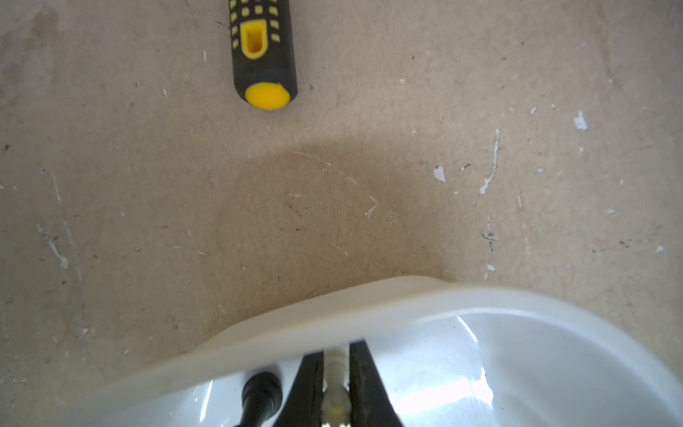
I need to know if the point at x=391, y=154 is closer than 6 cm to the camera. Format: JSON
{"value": false}

